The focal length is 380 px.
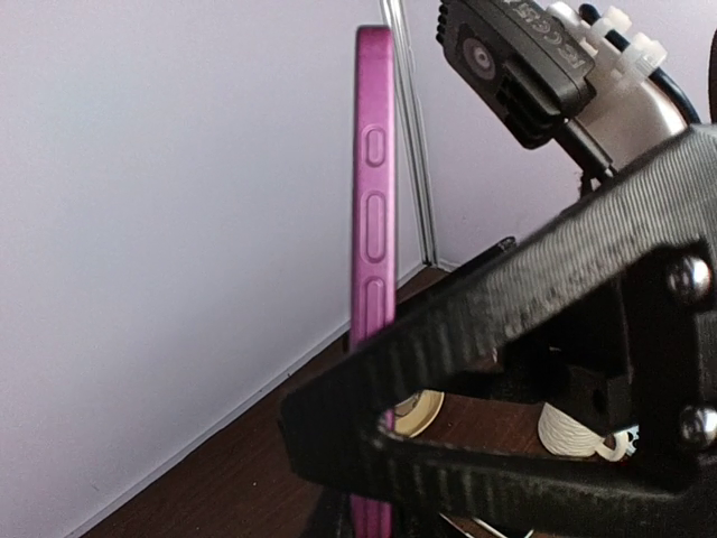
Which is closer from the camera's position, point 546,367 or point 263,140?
point 546,367

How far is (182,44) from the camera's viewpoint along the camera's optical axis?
1.388 feet

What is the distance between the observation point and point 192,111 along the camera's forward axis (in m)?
0.47

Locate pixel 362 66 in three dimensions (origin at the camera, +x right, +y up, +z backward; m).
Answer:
(-0.001, 0.042, -0.066)

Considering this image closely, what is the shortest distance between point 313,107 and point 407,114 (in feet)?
0.81

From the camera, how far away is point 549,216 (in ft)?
2.23

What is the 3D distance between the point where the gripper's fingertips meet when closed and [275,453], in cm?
50.1

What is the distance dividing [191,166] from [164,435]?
432 millimetres

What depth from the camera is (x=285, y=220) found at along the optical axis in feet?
2.06

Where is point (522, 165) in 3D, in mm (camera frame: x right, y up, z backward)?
(299, 224, -671)

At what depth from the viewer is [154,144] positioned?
44.1 cm

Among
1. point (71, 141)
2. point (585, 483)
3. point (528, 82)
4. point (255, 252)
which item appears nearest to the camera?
point (585, 483)

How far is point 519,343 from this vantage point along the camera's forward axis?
139 mm

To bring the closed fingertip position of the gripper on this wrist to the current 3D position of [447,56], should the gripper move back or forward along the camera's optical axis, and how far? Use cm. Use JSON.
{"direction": "forward", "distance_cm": 2.3}

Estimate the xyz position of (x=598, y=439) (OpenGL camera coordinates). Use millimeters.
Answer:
(297, -205, -396)

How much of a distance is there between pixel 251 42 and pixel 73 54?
27.6cm

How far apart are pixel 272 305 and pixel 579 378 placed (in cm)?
58.9

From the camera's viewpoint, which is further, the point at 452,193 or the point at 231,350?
the point at 452,193

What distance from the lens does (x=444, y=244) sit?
3.017 feet

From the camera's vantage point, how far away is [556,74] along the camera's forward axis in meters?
0.08

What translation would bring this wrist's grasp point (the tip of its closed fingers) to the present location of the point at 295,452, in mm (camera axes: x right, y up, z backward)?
(-13, 25, 37)

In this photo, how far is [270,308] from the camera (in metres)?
0.64

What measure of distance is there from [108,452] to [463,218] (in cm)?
84.3

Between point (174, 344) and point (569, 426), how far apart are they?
1.855ft

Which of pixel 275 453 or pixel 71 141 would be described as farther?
pixel 275 453

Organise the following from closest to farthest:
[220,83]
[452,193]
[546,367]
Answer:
[546,367] → [220,83] → [452,193]

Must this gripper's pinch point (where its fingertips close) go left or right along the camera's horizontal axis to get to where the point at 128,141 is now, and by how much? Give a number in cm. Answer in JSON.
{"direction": "left", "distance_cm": 32.3}
